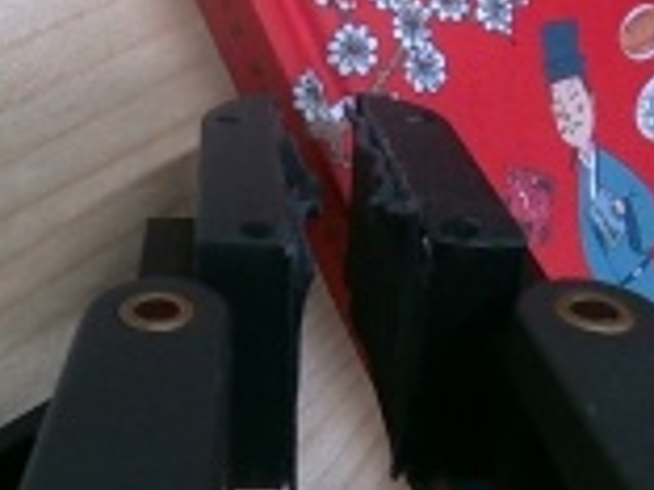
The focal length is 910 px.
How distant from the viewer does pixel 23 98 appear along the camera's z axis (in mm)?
98

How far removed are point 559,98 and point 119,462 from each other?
89mm

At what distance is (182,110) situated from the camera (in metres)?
0.108

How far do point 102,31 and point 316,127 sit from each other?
2.9cm

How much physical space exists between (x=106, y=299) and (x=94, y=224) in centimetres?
3.3

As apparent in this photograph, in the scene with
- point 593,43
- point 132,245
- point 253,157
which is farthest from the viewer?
point 593,43

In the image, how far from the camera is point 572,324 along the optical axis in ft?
0.240

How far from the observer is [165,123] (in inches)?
4.27

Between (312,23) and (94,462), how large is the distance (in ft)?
0.188

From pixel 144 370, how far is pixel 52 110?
0.152ft

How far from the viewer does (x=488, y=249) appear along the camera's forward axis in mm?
75

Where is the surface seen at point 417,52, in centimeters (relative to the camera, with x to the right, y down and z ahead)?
(1.0, -2.3, 10.7)

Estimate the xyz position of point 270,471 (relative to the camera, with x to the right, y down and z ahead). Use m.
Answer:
(-0.005, 0.019, 0.081)

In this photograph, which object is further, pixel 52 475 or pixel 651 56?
pixel 651 56

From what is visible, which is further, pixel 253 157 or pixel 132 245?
pixel 132 245

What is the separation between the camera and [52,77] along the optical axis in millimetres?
100

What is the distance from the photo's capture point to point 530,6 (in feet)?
0.407

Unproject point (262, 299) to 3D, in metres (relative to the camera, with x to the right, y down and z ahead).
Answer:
(-0.006, 0.004, 0.075)

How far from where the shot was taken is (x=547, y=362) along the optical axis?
6.9cm

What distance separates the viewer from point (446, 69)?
0.110 metres

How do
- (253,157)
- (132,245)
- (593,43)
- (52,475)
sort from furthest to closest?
(593,43), (132,245), (253,157), (52,475)
